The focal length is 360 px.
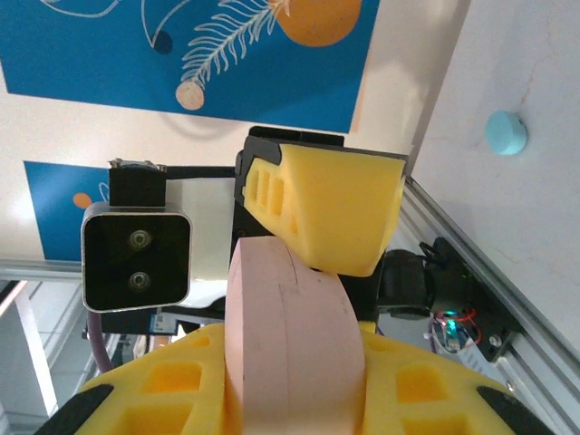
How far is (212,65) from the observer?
2.026 ft

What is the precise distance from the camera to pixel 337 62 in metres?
0.633

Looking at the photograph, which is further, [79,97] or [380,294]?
[79,97]

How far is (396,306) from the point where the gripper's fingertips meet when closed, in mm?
388

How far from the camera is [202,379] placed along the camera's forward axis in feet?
0.213

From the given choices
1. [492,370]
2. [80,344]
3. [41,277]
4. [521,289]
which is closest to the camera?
[521,289]

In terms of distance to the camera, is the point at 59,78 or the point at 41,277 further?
the point at 41,277

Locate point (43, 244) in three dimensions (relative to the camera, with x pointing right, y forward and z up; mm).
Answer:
(-525, 759, -61)

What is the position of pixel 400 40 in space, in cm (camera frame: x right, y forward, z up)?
(20.1, 62.6, 31.2)

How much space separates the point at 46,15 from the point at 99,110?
0.507ft

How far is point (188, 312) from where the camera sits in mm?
467

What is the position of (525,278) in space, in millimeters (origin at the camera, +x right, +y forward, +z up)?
(279, 412, -73)

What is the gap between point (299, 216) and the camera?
0.091m

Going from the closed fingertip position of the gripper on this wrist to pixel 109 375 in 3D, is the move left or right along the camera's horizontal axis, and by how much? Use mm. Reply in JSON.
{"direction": "left", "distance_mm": 35}

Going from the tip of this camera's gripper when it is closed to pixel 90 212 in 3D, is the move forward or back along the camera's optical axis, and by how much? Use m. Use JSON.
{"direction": "forward", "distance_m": 0.037}

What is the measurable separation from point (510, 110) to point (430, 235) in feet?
0.768

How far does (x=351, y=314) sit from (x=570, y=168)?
41.1cm

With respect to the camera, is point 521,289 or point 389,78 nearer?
point 521,289

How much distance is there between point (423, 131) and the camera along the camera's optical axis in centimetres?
69.9

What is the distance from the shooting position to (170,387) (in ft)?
0.234

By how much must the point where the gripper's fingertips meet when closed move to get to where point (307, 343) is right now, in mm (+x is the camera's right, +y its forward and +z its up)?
(2, -25, 9)

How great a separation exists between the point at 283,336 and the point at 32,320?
4.366 meters

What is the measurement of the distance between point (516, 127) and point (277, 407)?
0.474 m

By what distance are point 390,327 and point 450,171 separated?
0.343 metres

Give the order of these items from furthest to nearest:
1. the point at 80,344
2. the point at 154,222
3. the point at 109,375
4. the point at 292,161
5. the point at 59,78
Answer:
1. the point at 80,344
2. the point at 59,78
3. the point at 154,222
4. the point at 292,161
5. the point at 109,375

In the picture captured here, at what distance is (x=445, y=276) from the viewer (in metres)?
0.479

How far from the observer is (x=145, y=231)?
5.42 inches
